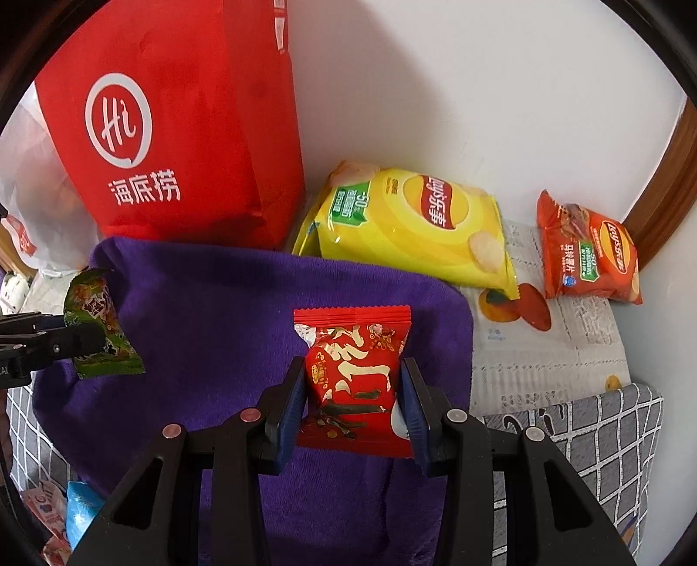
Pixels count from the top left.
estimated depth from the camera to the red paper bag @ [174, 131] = 5 inches
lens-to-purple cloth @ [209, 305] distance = 8 inches
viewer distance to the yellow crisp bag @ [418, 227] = 8 inches
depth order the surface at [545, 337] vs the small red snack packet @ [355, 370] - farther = The surface at [545, 337]
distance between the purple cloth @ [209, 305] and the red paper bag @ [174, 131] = 5 inches
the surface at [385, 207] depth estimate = 8 inches
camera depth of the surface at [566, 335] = 8 inches
